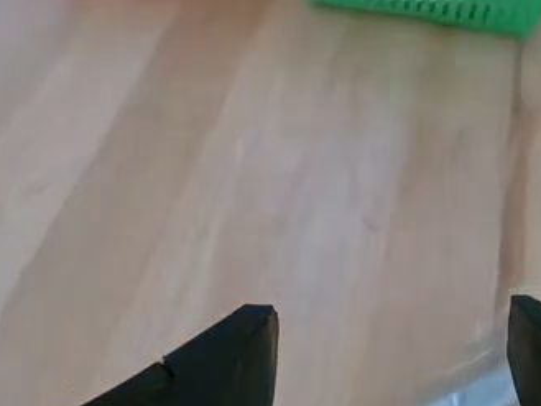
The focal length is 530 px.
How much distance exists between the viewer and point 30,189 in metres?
0.256

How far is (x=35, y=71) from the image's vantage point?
0.298 meters

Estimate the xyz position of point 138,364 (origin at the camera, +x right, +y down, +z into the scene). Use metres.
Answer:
(-0.049, 0.061, 0.208)

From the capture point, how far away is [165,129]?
0.272 meters

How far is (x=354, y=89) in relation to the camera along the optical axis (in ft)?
0.921

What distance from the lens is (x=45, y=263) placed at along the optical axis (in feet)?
0.771

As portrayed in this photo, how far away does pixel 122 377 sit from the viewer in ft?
0.676

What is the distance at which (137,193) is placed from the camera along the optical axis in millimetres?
252

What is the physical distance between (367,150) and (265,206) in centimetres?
5.8

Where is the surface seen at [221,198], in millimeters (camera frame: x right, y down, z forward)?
(-21, -2, 248)

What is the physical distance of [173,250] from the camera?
23.5 centimetres

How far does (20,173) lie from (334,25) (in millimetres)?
182

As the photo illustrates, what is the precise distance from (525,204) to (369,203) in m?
0.074

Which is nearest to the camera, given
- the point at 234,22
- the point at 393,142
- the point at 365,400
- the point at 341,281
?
the point at 365,400

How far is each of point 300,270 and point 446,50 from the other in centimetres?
16.0

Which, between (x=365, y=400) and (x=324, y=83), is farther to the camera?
(x=324, y=83)

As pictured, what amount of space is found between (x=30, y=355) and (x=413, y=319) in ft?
0.489

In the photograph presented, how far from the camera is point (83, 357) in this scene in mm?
212

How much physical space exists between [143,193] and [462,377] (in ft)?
0.522

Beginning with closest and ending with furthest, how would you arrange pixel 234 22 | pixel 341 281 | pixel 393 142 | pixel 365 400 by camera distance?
pixel 365 400 → pixel 341 281 → pixel 393 142 → pixel 234 22

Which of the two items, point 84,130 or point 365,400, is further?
point 84,130

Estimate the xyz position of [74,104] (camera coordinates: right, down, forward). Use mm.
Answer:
(-97, -49, 284)

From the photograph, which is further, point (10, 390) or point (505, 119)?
point (505, 119)
